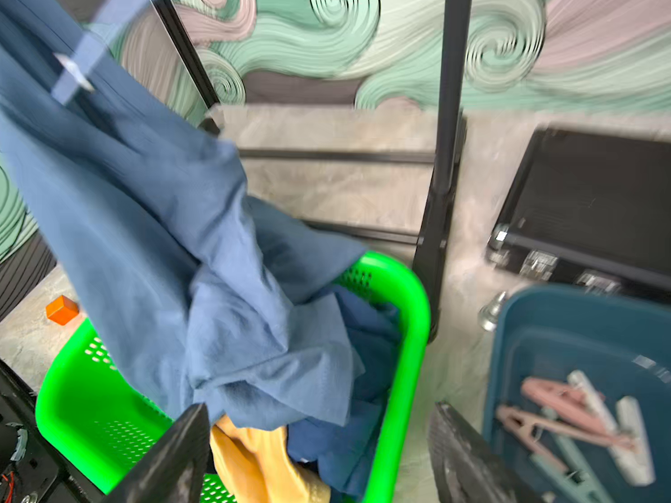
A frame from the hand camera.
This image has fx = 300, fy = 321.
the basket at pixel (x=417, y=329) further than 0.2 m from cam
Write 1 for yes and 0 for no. 1
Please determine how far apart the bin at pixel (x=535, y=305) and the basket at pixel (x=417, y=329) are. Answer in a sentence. The bin at pixel (x=535, y=305) and the basket at pixel (x=417, y=329) are 0.133 m apart.
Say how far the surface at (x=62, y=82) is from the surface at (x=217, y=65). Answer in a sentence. The surface at (x=62, y=82) and the surface at (x=217, y=65) are 0.738 m apart.
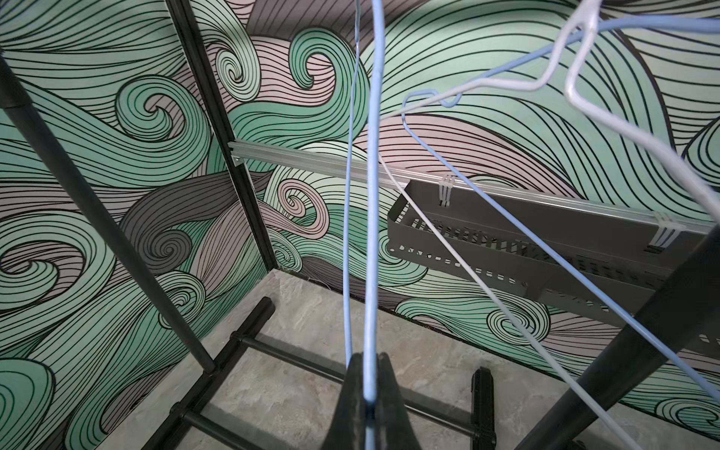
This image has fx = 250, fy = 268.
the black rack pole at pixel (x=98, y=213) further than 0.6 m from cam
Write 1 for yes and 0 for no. 0
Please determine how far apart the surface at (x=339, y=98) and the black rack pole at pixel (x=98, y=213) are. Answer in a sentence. The surface at (x=339, y=98) and the black rack pole at pixel (x=98, y=213) are 0.391 m apart.
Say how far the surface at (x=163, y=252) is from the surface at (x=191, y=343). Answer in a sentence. The surface at (x=163, y=252) and the surface at (x=191, y=343) are 0.218 m apart.
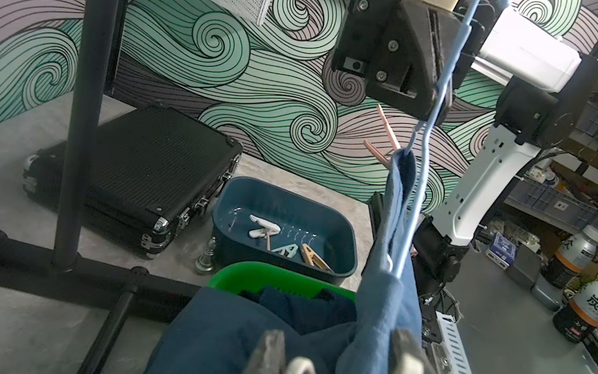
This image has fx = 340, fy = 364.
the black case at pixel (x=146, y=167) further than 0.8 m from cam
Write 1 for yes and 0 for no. 0
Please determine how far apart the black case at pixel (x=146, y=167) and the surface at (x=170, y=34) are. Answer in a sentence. The black case at pixel (x=146, y=167) and the surface at (x=170, y=34) are 0.387 m apart.
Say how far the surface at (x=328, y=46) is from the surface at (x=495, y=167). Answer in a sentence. The surface at (x=328, y=46) and the surface at (x=495, y=167) are 0.448 m apart.
